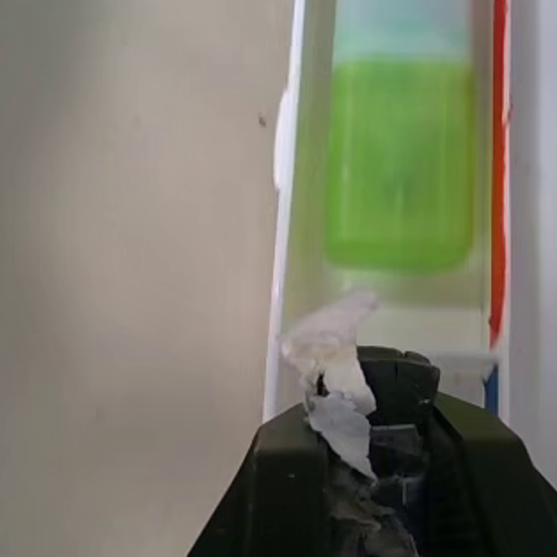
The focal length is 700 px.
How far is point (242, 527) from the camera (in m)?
0.07
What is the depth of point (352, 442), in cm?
8.5
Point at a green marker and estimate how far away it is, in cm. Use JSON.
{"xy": [403, 78], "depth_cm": 12.6}
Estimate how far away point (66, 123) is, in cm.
15.5
